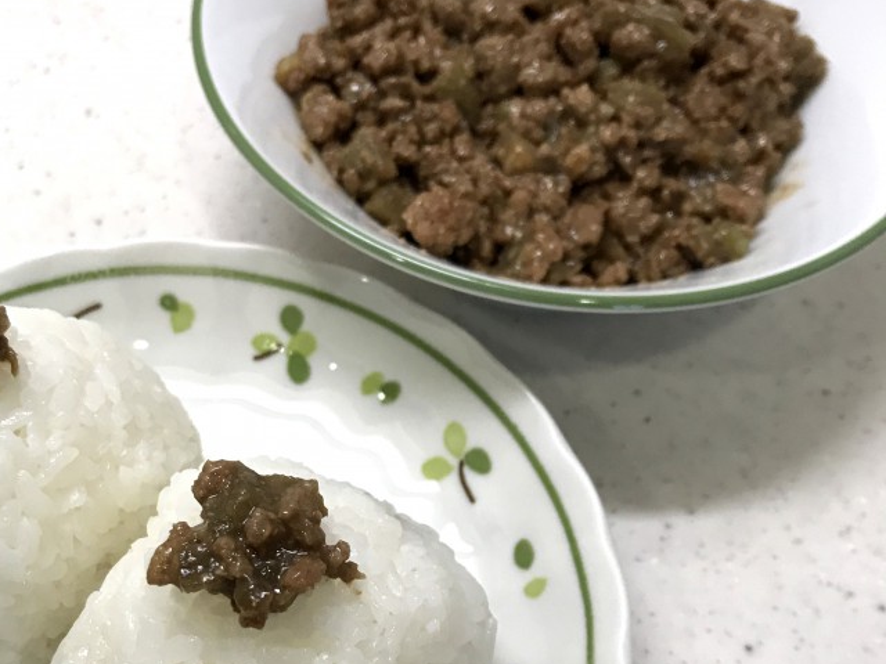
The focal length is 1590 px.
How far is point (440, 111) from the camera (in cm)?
31.5
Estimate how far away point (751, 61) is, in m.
0.315
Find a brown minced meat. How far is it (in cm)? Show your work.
Pixel: (554, 108)
Edge pixels: (280, 82), (798, 130)
Apparent span = sqrt((798 - 280)^2 + (130 - 82)^2) = 520 px
Physical span ≈ 10.3 cm
Depth = focal length * physical span / apparent span = 1590 * 10.3 / 520 = 31.5 cm
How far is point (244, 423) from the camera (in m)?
0.300
